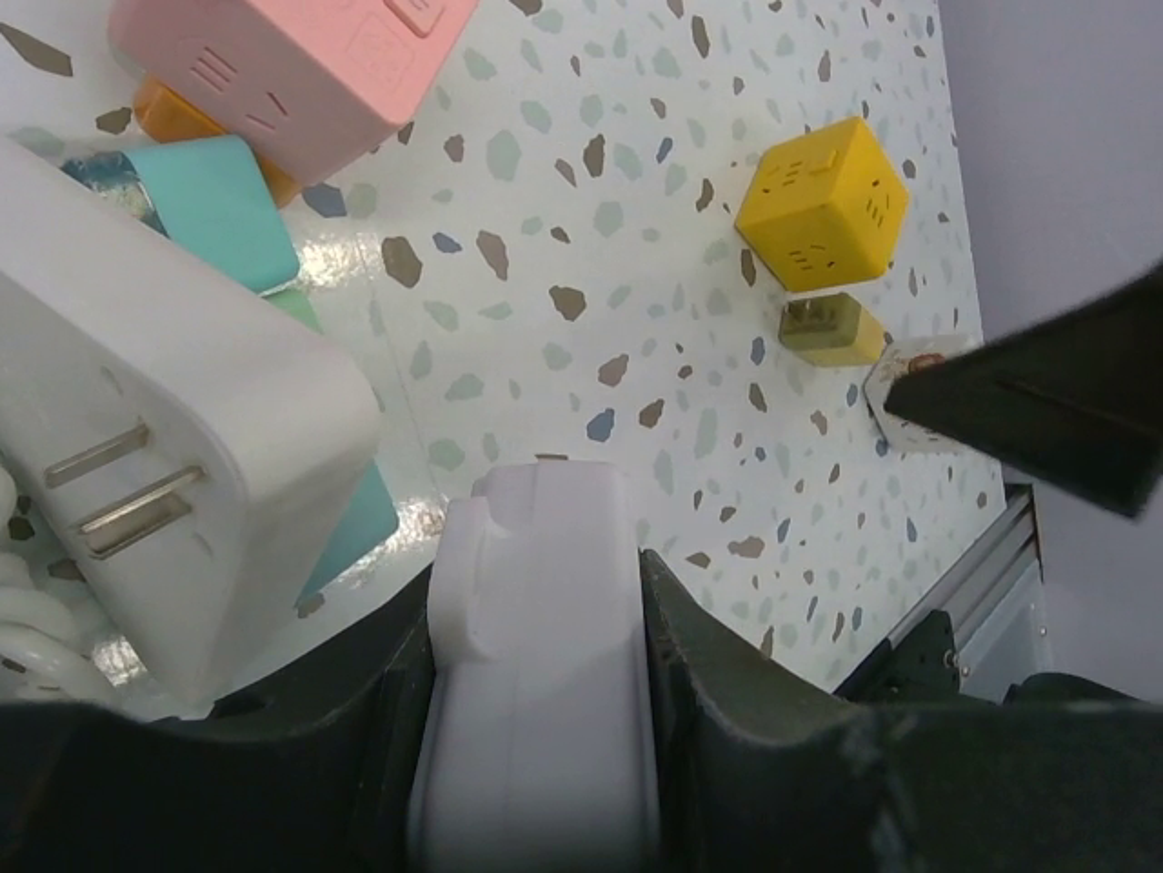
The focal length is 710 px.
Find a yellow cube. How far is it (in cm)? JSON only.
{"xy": [822, 217], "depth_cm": 34.5}
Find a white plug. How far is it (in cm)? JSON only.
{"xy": [188, 435], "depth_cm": 11.4}
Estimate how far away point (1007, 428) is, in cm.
21.7
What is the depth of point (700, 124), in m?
0.362
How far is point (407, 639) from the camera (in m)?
0.093
